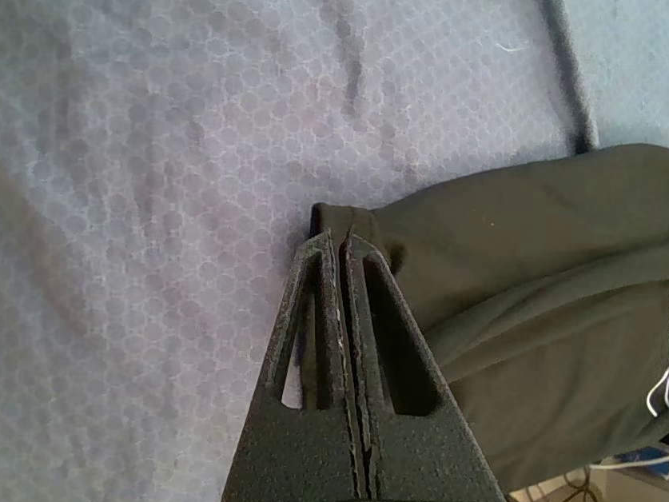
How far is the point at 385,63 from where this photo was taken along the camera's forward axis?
0.220 metres

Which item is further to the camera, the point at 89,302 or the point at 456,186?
the point at 456,186

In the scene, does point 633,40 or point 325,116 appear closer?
point 325,116

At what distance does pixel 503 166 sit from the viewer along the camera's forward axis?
27.3 cm

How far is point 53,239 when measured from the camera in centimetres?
16.9

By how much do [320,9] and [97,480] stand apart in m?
0.196

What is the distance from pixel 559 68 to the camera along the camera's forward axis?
0.289m

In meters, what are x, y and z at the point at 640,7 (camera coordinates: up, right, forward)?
(0.153, 0.191, 0.350)

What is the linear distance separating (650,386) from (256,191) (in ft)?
1.182

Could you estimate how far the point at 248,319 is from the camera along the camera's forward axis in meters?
0.195

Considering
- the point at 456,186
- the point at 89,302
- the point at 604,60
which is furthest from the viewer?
the point at 604,60

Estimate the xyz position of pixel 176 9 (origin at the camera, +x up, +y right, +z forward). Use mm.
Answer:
(81, -54, 174)

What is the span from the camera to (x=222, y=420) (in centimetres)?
19.7

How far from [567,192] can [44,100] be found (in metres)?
0.238

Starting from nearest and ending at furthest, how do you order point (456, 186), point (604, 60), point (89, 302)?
point (89, 302)
point (456, 186)
point (604, 60)

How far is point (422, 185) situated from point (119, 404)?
0.503 feet

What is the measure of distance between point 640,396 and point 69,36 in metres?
0.429

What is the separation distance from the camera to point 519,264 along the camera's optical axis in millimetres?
252

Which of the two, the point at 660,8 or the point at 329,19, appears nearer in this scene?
the point at 329,19

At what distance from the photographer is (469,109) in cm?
25.3

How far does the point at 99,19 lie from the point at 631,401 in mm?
416

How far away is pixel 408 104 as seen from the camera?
229 mm

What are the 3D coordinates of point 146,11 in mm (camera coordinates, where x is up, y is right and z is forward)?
(79, -63, 171)
